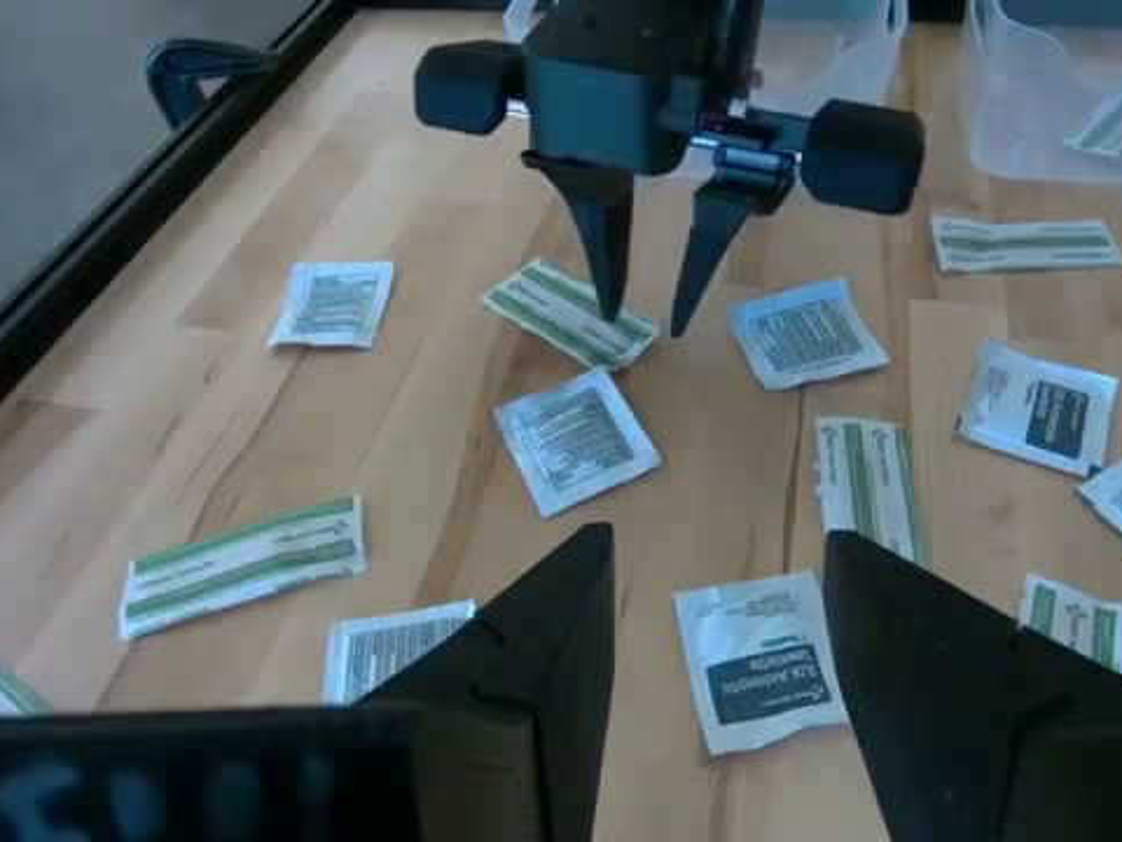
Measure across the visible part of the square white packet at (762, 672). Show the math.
True size ~ 5.2 cm
Edges: (743, 584), (777, 739)
Size in pixels = sqrt((777 - 743)**2 + (739 - 584)**2) = 159 px
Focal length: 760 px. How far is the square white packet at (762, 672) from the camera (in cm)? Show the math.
Distance from the camera = focal length * true size / size in pixels = 760 * 5.2 / 159 = 24.9 cm
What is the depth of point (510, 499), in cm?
29.5
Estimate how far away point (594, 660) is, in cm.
8.5
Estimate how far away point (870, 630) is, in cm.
8.8
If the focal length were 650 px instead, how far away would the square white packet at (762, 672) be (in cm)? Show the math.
Distance from the camera = focal length * true size / size in pixels = 650 * 5.2 / 159 = 21.3 cm
